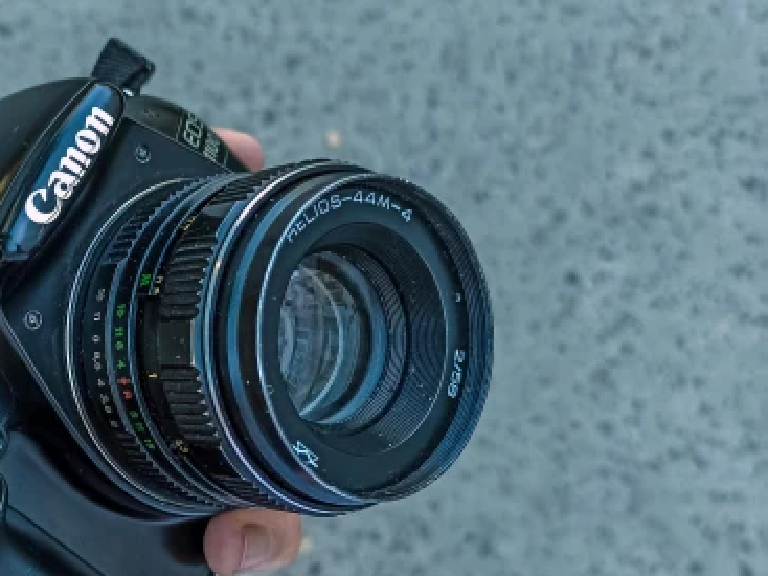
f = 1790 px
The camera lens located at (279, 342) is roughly 5.9 cm across.
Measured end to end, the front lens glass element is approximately 3.2 cm.
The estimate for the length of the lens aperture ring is 5.2 cm.
